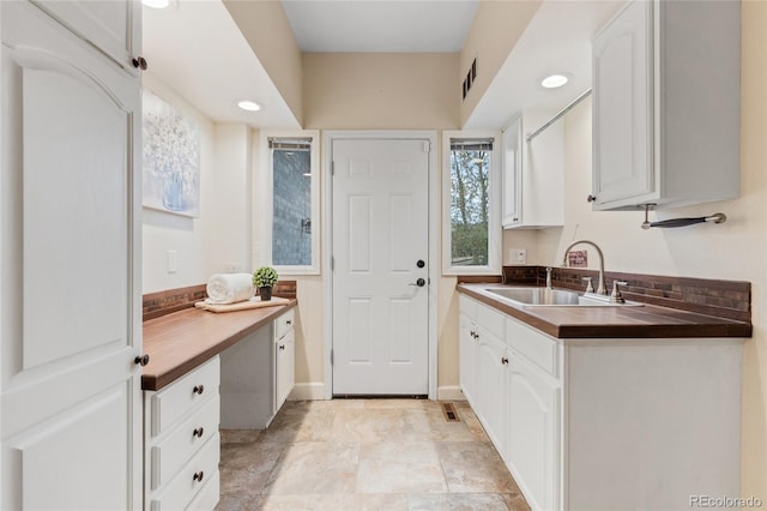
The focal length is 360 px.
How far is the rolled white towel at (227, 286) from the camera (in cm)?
221.7
